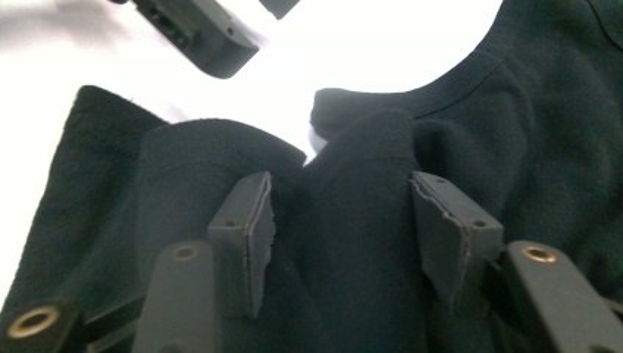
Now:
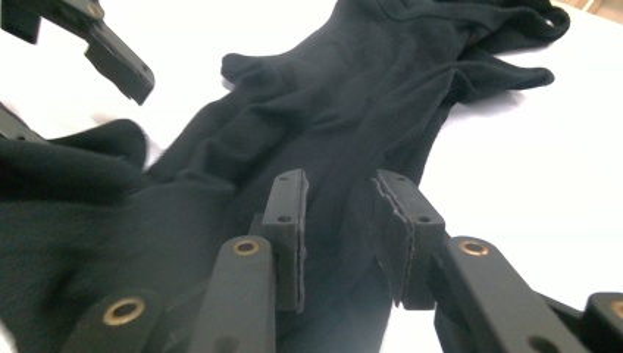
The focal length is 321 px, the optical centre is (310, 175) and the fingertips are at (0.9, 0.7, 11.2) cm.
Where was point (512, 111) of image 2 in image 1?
out of view
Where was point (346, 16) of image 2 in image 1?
[525, 29]
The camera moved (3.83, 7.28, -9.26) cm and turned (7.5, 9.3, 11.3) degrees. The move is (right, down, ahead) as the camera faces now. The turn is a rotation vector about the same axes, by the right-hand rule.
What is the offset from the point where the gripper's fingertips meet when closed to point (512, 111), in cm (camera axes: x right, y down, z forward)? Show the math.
Match in image 1: out of view, so can't triangulate
Estimated depth ≈ 24.0 cm
Right of the camera ≈ 15.2 cm
Down from the camera ≈ -4.9 cm
From the fingertips = (right, down, depth) − fingertips = (15.2, -4.9, 24.0) − (0.9, 0.7, 11.2) = (14.3, -5.6, 12.8) cm
Between the fingers? no
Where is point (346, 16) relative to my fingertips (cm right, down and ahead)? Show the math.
Match in image 1: (525, 29)
Lens distortion: small
Corrected for the turn = (525, 29) rotated by (-7.5, -9.3, -11.3) degrees = (424, 57)
Parallax in x = 424 − 346 = 78 px
Pixels from centre = 424 − 310 = 114 px
Depth = (focal length × move right − pixels from centre × move ahead) ÷ parallax = (321 × 3.83 − 114 × (-9.26)) ÷ 78 = (1229.43 − (-1055.64)) ÷ 78 = 2285.07 ÷ 78 = 29.3 cm
Right of the camera ≈ 3.2 cm
Down from the camera ≈ -14.7 cm
From the fingertips = (right, down, depth) − fingertips = (3.2, -14.7, 29.3) − (0.9, 0.7, 11.2) = (2.3, -15.4, 18.1) cm
Between the fingers? no
